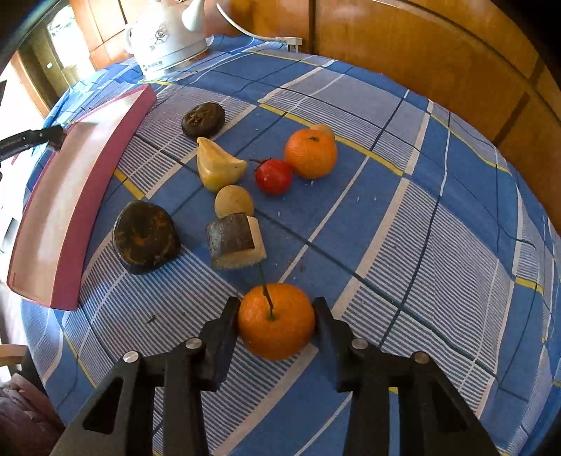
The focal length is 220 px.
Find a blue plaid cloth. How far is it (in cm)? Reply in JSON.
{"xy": [425, 242], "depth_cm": 13.9}
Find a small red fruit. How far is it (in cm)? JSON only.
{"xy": [273, 174], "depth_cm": 14.3}
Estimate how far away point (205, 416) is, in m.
0.098
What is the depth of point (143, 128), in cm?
19.9
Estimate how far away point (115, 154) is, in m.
0.170
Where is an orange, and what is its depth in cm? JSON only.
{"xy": [277, 337], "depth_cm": 9.2}
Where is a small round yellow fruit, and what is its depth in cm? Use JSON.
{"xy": [232, 200], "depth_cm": 13.4}
